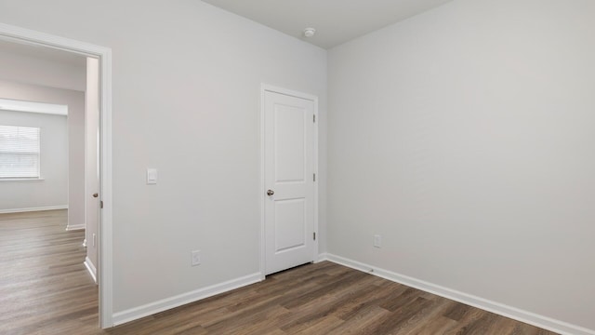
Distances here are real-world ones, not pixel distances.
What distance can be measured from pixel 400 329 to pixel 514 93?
2.10 meters

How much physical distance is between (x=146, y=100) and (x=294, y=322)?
2170mm

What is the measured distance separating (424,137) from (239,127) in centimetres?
189

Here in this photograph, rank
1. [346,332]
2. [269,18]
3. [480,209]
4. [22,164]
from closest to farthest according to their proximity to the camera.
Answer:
1. [346,332]
2. [480,209]
3. [269,18]
4. [22,164]

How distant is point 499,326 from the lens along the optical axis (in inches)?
92.4

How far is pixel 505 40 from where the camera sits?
8.27 ft

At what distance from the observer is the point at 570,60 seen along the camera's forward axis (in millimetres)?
2232

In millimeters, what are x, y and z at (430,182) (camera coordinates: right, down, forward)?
(1325, 152, 3000)

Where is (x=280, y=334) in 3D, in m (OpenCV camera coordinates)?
(-0.13, 1.23, 2.22)

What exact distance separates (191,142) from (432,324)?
8.31 feet

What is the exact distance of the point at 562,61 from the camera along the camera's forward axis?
2.26 metres

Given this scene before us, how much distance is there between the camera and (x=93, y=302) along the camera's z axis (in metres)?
2.76

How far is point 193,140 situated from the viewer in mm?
2789

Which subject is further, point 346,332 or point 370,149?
point 370,149

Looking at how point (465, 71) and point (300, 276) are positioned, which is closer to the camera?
point (465, 71)

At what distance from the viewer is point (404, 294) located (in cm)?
291

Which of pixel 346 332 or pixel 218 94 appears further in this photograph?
pixel 218 94

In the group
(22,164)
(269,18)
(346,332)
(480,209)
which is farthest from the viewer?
(22,164)

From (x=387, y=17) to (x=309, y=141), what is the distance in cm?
162

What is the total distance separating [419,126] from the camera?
3084mm

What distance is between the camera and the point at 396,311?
8.46ft

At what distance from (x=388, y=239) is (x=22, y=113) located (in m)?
9.78

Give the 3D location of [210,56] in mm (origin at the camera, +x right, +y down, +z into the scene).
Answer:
(-835, -1067, 2900)
